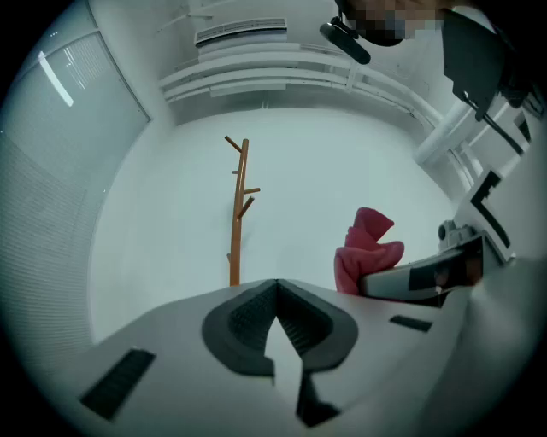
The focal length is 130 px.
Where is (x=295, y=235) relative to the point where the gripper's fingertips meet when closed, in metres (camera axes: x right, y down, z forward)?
(0.099, 0.039, 0.537)

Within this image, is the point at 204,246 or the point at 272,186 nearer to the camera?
the point at 204,246

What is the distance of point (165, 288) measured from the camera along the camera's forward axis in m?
0.54

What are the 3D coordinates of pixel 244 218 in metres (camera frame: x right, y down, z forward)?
(-0.159, 0.005, 0.682)

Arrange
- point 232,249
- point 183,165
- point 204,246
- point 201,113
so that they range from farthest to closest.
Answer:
point 201,113 → point 183,165 → point 204,246 → point 232,249

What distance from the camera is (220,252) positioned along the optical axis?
2.026 ft

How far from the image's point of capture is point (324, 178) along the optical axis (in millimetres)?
769

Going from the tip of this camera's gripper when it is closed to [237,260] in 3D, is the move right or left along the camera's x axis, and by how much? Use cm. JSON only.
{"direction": "left", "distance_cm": 12.0}

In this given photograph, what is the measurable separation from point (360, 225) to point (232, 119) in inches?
56.12

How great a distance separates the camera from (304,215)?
2.240 ft

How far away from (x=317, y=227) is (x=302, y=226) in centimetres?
7.9

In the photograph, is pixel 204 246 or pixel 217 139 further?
pixel 217 139

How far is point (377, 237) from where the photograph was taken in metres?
0.12

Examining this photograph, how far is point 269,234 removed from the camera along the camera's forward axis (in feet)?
2.13

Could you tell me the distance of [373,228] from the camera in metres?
0.12

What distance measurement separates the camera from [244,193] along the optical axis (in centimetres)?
47.2

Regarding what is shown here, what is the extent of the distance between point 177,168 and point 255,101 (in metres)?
1.14

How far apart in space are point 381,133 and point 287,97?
3.783 feet

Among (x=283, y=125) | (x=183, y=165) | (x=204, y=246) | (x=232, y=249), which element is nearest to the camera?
(x=232, y=249)

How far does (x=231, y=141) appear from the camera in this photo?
0.49 meters

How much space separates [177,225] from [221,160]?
0.53 metres

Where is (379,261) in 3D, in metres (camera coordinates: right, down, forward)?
(0.100, 0.042, 0.099)

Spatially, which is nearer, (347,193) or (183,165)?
(347,193)

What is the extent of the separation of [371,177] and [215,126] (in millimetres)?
1397

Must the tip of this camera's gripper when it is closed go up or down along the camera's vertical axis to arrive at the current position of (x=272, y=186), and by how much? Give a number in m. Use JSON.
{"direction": "up", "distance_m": 0.236}

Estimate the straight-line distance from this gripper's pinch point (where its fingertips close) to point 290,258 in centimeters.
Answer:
52.3

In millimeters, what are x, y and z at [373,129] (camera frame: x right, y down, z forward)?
(1071, -948, 1017)
